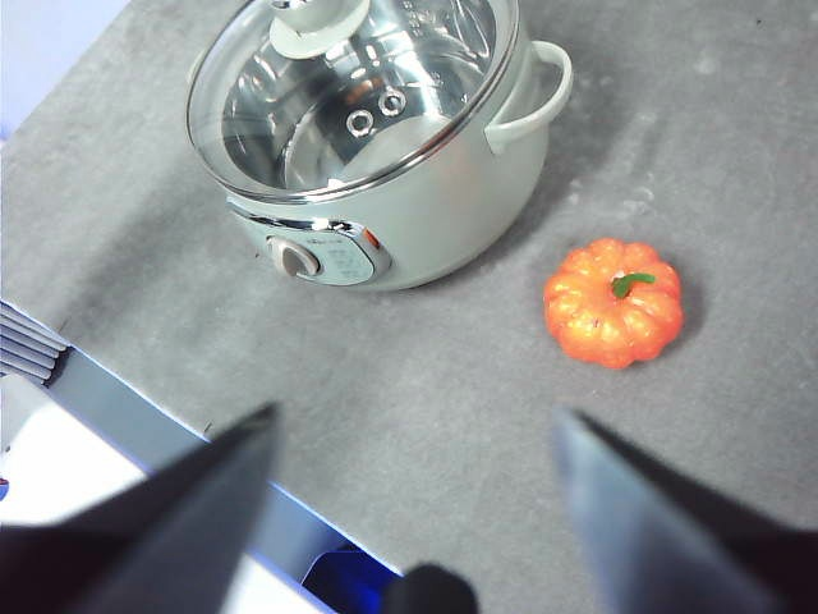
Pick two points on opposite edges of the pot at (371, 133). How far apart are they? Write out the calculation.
True size: about 25.0 cm
Edges: (193, 145), (547, 145)
Apparent size = 547 - 193 = 354 px
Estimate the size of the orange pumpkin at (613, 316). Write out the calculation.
True size: about 8.3 cm
Edges: (606, 238), (619, 368)
Apparent size = sqrt((619 - 606)^2 + (368 - 238)^2) = 131 px
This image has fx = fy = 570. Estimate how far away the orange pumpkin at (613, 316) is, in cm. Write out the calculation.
Distance = focal length * true size / apparent size = 570 * 8.3 / 131 = 36.1 cm
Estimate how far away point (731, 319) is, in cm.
36.6
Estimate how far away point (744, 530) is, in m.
0.079
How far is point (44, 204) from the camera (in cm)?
66.3
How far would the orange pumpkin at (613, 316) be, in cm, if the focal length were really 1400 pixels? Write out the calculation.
Distance = focal length * true size / apparent size = 1400 * 8.3 / 131 = 88.7 cm
